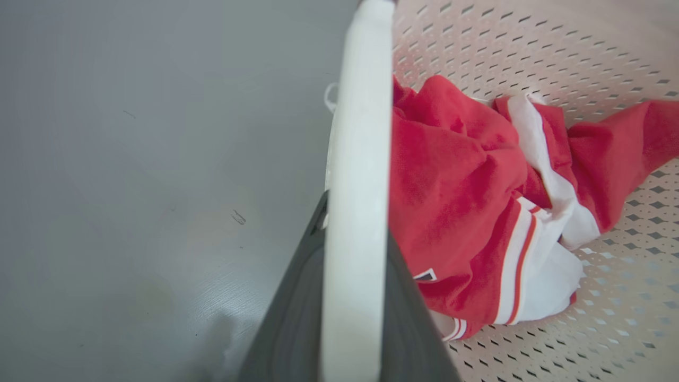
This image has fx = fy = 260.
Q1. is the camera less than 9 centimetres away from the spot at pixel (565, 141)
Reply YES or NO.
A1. NO

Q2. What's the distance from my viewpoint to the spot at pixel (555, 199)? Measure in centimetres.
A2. Around 17.5 centimetres

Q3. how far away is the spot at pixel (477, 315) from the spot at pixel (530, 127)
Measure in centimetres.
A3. Around 13.4 centimetres

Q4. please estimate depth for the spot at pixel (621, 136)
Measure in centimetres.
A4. Around 17.0 centimetres

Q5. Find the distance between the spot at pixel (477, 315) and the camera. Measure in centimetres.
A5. Around 14.8 centimetres

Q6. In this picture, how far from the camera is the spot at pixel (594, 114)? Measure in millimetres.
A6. Around 189 millimetres

